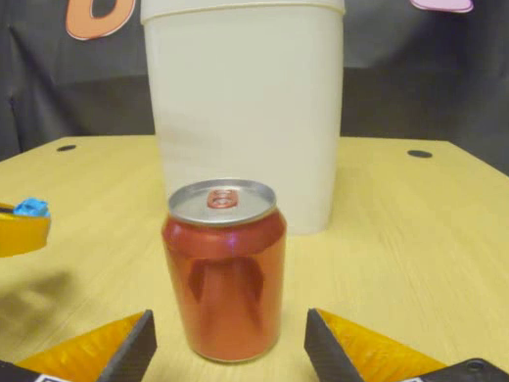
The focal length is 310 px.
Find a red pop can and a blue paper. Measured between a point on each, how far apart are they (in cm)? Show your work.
Red pop can: pixel (224, 269), depth ≈ 14.0 cm
Blue paper: pixel (30, 207), depth ≈ 20.4 cm
Offset in the image plane ≈ 15.5 cm
Depth offset = 20.4 − 14.0 = 6.4 cm
Total distance = √(offset in the image plane² + depth offset²) = √(15.5² + 6.4²) = 16.8 cm
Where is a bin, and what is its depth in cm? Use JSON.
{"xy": [244, 72], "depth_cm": 26.4}
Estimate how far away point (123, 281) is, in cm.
25.3
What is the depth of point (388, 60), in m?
0.628
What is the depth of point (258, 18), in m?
0.237
